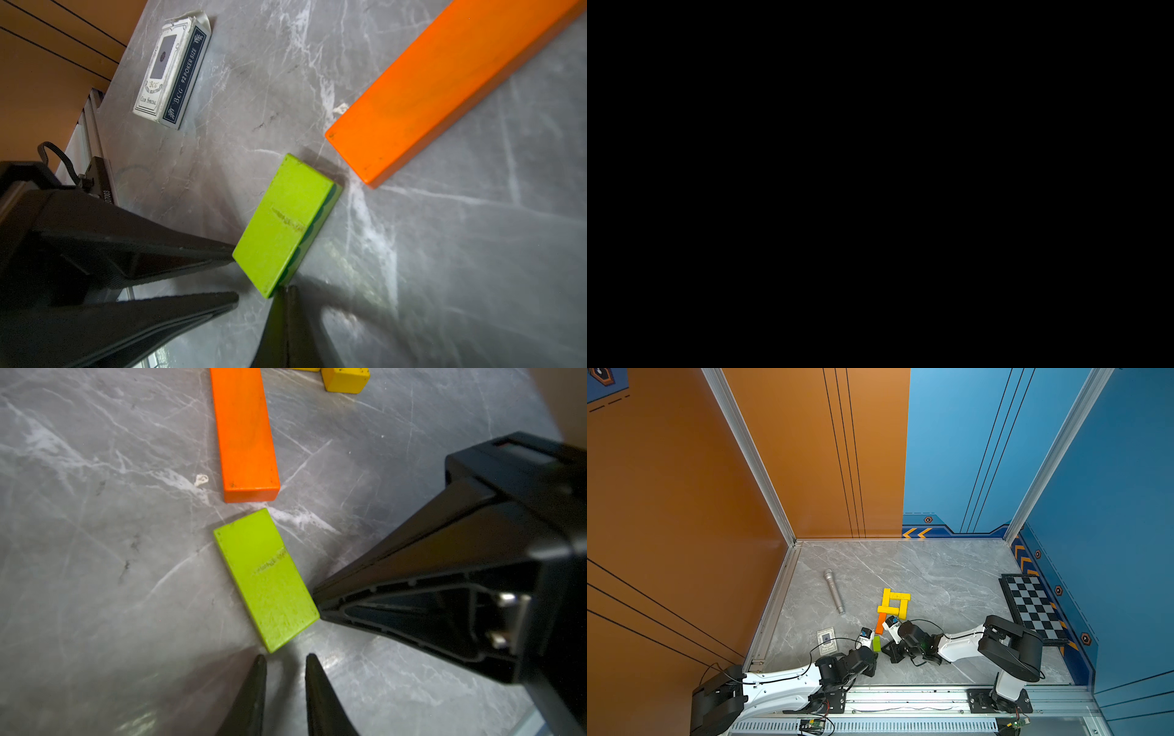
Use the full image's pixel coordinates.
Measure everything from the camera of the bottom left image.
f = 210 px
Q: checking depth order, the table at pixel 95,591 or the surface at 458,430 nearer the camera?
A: the table at pixel 95,591
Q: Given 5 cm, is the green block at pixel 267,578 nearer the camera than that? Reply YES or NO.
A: NO
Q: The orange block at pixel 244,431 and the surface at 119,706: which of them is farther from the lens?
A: the orange block at pixel 244,431
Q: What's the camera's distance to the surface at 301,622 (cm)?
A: 9.8 cm
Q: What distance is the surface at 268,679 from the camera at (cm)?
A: 9.9 cm
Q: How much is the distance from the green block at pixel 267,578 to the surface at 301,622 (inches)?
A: 1.0 in
